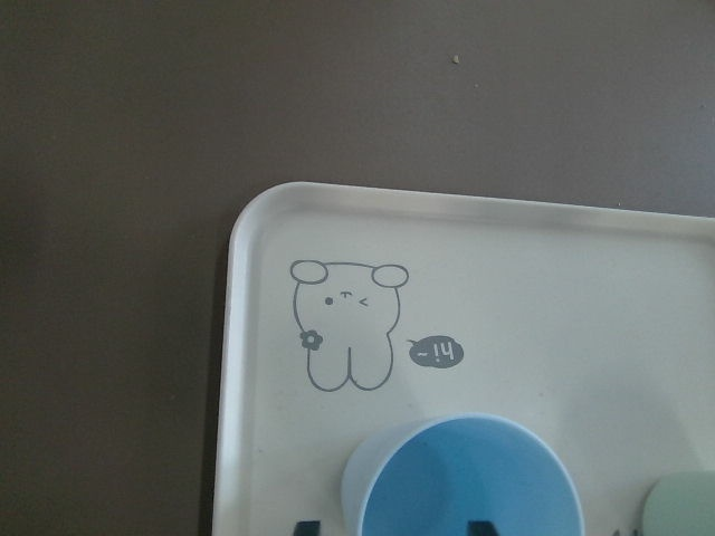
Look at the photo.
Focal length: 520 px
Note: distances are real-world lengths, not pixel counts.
The Euclidean distance from the point at (144, 383) to the point at (93, 338) measures 30 mm.
The point at (93, 338) is at a depth of 229 mm.
The estimated depth of the point at (144, 383) from the camera is 230 mm.
By my estimate, the point at (541, 31) is 321 mm from the camera.
The distance separating the point at (175, 467) and the point at (116, 208) is roughly 121 mm.
In camera coordinates, the point at (116, 208) has a depth of 243 mm.
Between the point at (175, 467) and the point at (248, 105), the nearer to the camera turns out to be the point at (175, 467).
